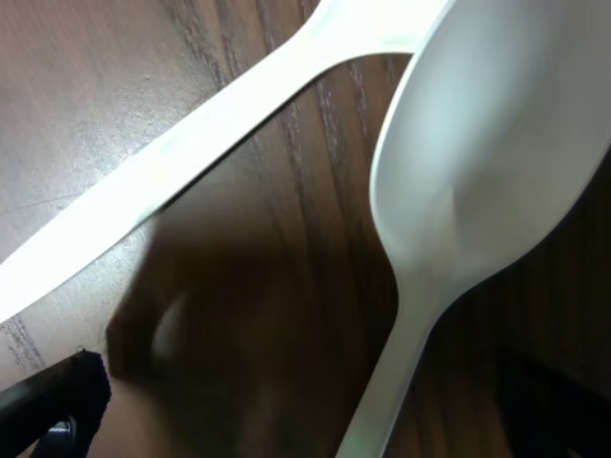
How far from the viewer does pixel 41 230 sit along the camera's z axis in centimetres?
8.8

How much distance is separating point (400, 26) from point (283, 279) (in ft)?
0.18

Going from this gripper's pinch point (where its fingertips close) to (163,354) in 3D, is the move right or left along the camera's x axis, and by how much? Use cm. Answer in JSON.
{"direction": "left", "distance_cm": 3.1}

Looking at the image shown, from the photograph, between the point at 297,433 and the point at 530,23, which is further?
the point at 297,433

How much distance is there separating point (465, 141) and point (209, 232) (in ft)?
0.18

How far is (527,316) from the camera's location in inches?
3.61

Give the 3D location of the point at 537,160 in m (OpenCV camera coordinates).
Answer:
(0.045, -0.013, 0.080)

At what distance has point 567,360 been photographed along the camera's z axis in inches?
3.74

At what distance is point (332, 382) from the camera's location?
0.10 meters

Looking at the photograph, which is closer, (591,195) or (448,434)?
(591,195)

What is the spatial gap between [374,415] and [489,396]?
1.09 inches

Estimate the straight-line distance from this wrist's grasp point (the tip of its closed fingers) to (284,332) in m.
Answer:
0.01

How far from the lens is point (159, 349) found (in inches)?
3.85

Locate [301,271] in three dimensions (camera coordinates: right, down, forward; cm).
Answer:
(-0.1, 0.9, 9.0)

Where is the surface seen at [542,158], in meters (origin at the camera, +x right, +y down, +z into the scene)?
(0.046, -0.014, 0.080)

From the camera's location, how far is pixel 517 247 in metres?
0.09

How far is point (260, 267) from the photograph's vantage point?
9.0 centimetres

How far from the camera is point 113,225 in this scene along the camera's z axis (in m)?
0.09

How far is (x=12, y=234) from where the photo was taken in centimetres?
8.9

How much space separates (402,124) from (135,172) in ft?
0.17

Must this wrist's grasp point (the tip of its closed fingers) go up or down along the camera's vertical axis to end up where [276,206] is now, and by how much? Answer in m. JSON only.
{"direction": "up", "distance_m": 0.038}

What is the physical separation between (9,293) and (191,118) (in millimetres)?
61

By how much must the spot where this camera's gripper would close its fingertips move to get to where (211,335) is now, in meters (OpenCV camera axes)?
(-0.019, -0.009, 0.001)

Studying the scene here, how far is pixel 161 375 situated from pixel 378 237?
2.47 inches
